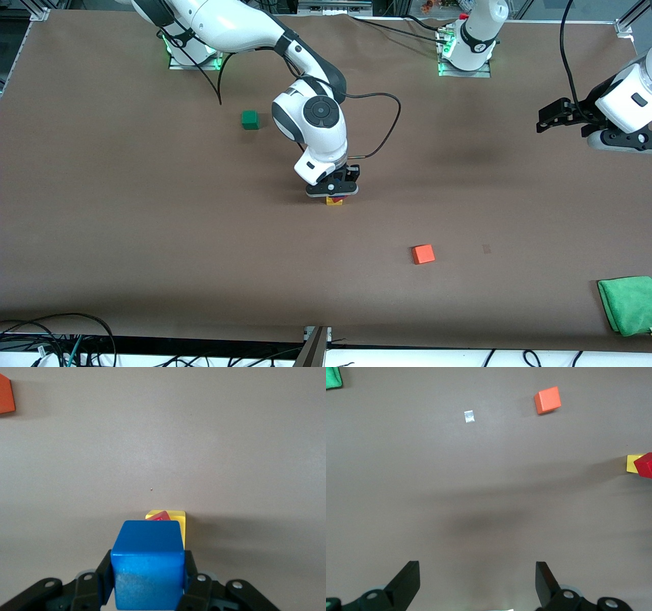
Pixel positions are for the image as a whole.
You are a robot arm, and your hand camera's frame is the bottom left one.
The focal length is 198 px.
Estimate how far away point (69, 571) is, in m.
0.303
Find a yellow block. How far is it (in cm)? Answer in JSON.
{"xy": [178, 515], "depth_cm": 25.7}
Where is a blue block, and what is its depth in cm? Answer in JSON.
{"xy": [148, 547], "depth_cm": 14.3}
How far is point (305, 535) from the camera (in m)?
0.272
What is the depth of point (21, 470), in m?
0.305
